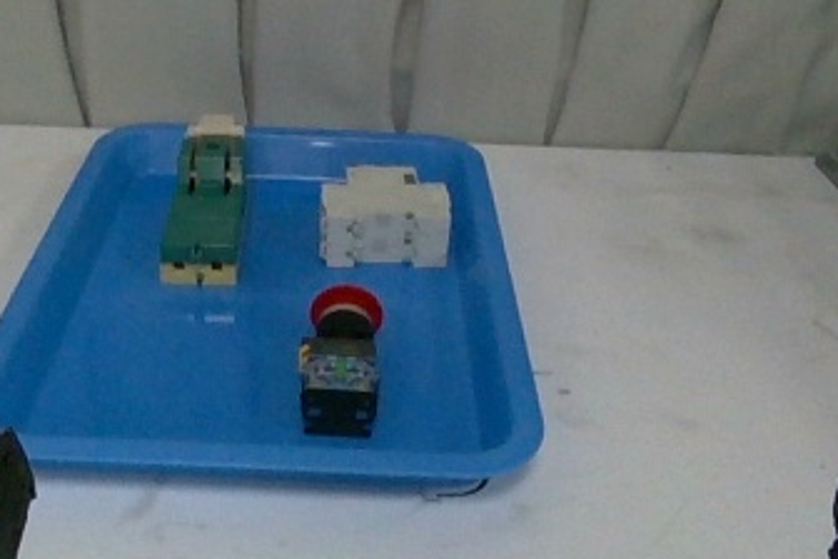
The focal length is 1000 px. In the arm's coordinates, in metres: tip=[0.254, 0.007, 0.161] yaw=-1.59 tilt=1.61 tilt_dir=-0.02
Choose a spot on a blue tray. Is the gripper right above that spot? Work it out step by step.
Blue tray: at (118, 370)
Where the gripper would land: below the image
Offset right in the image ≈ -0.108 m
Offset up in the image ≈ 0.342 m
Image right, in the arm's axes = (cos(yaw), sin(yaw)) = (cos(-1.59), sin(-1.59)) = (-0.019, -1.000)
Image up, in the arm's axes = (-sin(yaw), cos(yaw)) = (1.000, -0.019)
Move = offset right · image right + offset up · image up = -0.108 · (-0.019, -1.000) + 0.342 · (1.000, -0.019) = (0.344, 0.102) m
Goal = tip + move = (0.254, 0.007) + (0.344, 0.102) = (0.598, 0.109) m
Length of the move = √(0.344² + 0.102²) = 0.359 m
Lined up (within 0.02 m)? 0.359 ≥ 0.02, so no
